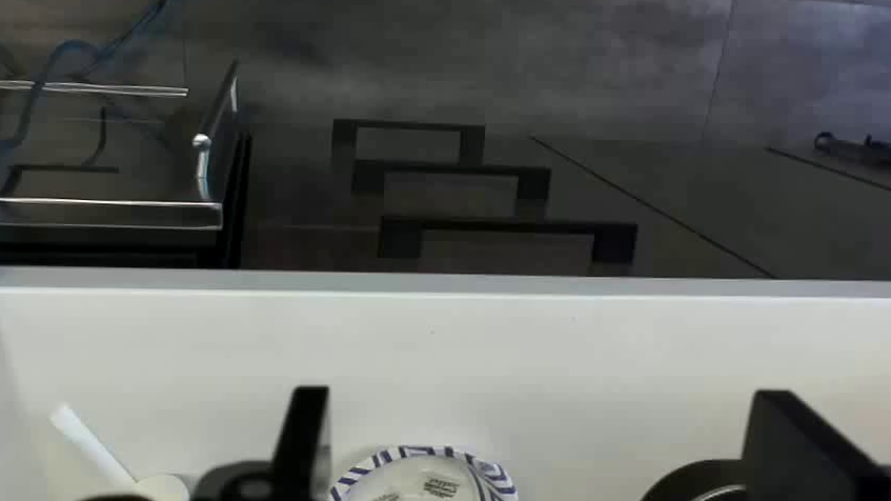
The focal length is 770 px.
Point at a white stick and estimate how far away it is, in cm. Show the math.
Location: (68, 421)
Edges: (55, 409), (131, 485)
Size in the image = √((131 − 55)² + (485 − 409)²) = 107 px
True size ≈ 7.4 cm
Depth = focal length × true size ÷ size in the image = 770 × 7.4 ÷ 107 = 53.3 cm
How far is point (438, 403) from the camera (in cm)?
55.1
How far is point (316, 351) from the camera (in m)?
0.521
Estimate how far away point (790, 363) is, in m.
0.580
